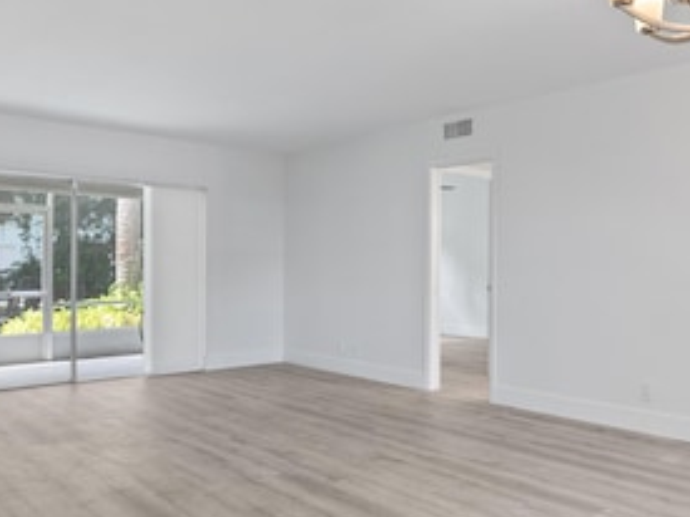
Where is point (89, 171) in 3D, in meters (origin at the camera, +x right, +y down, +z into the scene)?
(-2.62, -0.93, 8.09)

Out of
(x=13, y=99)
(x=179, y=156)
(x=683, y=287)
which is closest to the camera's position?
(x=683, y=287)

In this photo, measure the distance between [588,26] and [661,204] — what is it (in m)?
1.52

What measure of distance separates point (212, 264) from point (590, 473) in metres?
5.92

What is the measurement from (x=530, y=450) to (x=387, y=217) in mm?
3580

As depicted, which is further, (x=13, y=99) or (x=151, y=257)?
(x=151, y=257)

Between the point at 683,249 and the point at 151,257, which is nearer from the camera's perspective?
the point at 683,249

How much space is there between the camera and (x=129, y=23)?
4538 millimetres

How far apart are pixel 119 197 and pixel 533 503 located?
6512mm

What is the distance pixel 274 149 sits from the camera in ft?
29.4

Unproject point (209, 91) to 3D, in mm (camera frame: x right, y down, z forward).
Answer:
(-1065, -1413, 6155)

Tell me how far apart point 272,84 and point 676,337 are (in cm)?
377

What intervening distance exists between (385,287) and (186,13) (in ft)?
12.9

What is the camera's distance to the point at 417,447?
15.5 feet

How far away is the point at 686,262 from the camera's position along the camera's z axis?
14.7ft

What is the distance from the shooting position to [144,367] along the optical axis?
868cm

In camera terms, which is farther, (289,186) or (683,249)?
(289,186)

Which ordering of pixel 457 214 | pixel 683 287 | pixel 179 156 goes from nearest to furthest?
1. pixel 683 287
2. pixel 179 156
3. pixel 457 214

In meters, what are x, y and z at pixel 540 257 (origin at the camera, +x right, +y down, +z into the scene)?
(1.72, -0.01, 5.63)

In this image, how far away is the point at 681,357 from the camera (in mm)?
4494

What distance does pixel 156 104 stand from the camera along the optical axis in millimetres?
6727

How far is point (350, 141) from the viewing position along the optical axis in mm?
8083

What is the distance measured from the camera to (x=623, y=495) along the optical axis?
3492 millimetres
